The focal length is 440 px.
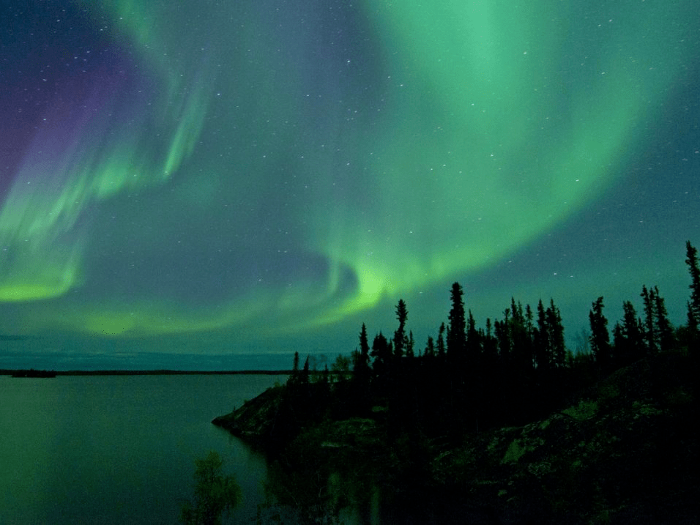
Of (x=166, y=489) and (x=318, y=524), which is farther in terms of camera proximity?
(x=166, y=489)

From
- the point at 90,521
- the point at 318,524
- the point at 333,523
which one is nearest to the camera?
the point at 318,524

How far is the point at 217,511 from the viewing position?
37.5 meters

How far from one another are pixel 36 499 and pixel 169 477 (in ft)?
62.6

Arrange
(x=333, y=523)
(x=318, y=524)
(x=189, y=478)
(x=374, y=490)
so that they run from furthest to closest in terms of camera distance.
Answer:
(x=189, y=478), (x=374, y=490), (x=333, y=523), (x=318, y=524)

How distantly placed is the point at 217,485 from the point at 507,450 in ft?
125

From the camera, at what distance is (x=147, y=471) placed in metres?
78.6

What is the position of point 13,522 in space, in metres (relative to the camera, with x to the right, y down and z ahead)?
(-41.56, 32.12, 53.28)

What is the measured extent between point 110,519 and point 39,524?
8.13m

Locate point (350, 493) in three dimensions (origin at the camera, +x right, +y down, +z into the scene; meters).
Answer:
(-0.01, 32.77, 62.60)

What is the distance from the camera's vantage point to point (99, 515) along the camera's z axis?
55131 mm

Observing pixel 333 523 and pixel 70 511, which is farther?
pixel 70 511

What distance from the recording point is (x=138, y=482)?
7071 centimetres

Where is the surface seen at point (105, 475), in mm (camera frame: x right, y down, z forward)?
(-42567, 37039, 75444)

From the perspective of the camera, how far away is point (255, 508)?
192 feet

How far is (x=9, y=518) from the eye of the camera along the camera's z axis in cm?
5451

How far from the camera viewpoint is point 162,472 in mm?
77307

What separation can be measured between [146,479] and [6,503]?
62.2 ft

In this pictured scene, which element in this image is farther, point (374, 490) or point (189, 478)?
point (189, 478)

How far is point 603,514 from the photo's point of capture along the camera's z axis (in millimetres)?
42657

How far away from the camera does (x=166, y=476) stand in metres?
74.9

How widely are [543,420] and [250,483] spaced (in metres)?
46.4

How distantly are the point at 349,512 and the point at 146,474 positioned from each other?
42.2 metres
